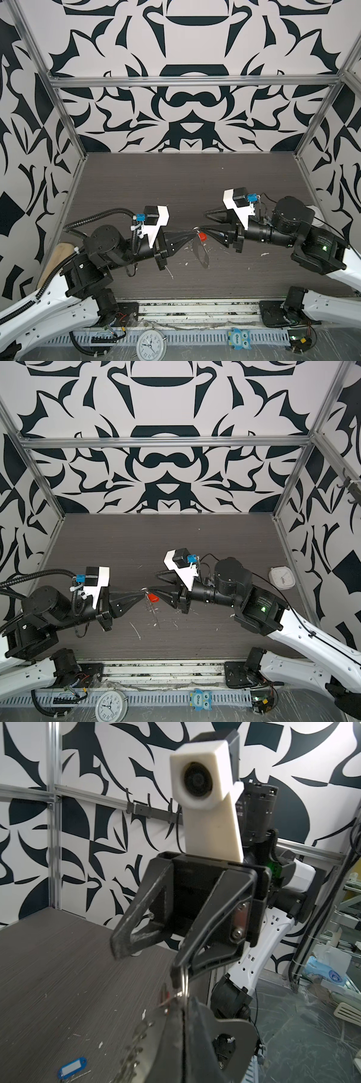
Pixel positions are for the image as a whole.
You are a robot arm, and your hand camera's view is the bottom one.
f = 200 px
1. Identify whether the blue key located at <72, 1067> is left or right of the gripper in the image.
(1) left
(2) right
1
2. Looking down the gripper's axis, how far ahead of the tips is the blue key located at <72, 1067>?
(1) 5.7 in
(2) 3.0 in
1
